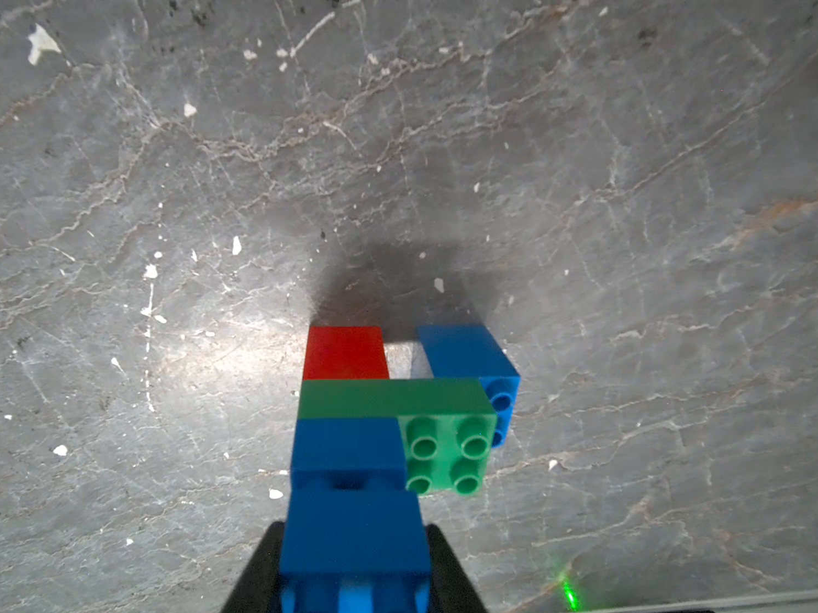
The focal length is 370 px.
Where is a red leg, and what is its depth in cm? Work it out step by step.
Location: (346, 354)
Edge pixels: (305, 353), (385, 352)
Span in the image = sqrt((385 - 305)^2 + (353 - 352)^2) = 80 px
True span: about 3.1 cm
Depth = focal length * true span / span in the image = 370 * 3.1 / 80 = 14.3 cm
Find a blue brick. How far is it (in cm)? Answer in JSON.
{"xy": [352, 557], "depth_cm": 7.4}
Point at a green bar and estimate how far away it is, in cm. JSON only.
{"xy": [393, 399], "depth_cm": 11.8}
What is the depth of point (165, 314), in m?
0.160
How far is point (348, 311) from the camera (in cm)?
16.2
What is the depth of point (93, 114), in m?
0.126
